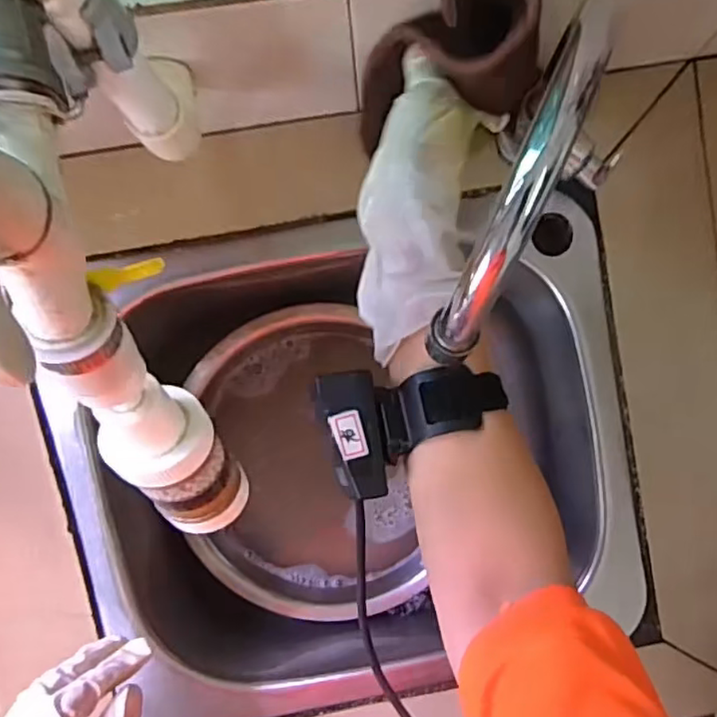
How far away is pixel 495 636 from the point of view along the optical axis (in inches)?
11.07

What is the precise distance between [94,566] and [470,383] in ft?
1.086

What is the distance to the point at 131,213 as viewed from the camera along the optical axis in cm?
48.5

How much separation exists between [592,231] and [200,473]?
0.348 metres

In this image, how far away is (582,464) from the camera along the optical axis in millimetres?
503

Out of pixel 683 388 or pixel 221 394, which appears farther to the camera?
pixel 221 394

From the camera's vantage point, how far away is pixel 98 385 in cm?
21.8

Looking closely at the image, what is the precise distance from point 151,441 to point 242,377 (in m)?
0.358

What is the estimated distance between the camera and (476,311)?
26.8 centimetres

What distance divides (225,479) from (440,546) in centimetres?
11.7

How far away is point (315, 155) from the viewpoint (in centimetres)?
53.8

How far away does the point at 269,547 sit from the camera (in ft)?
2.034

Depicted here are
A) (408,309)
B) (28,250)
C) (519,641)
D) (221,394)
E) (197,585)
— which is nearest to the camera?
(28,250)

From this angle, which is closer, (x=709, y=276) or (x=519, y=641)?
(x=519, y=641)

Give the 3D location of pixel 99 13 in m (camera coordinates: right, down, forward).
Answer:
(-0.093, -0.124, 0.283)

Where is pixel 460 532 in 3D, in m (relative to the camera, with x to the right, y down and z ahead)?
(0.053, 0.091, 0.316)

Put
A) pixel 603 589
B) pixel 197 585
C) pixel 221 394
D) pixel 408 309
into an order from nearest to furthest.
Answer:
pixel 408 309 → pixel 603 589 → pixel 197 585 → pixel 221 394

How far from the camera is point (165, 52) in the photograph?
397 mm

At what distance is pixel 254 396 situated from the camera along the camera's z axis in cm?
61.7

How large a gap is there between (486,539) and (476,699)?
7.7 centimetres

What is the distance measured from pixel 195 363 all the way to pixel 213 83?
0.233m

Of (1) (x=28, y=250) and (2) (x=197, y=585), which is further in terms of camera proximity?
(2) (x=197, y=585)

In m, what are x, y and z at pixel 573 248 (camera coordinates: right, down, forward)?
(0.164, -0.080, 0.485)
